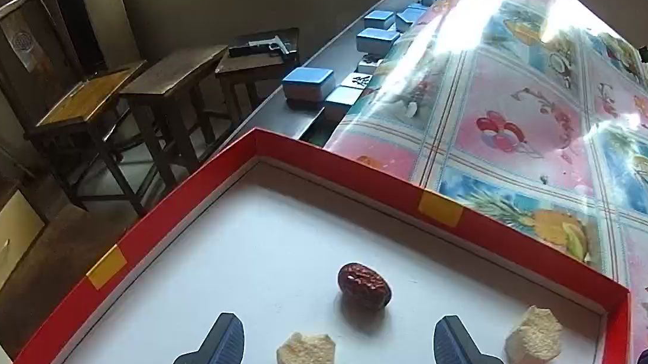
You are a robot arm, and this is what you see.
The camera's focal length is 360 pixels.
[request] the dark red date seen at <360, 282> how wide
(Unit: cm)
[reply] 1.7
[request] Can u tell how long the dark red date seen at <360, 282> is
(Unit: cm)
[reply] 2.8
[request] I'm trying to figure out if the dark red date seen at <360, 282> or the pale fruit chunk seen at <304, 359> is closer to the camera. Which?
[reply] pale fruit chunk
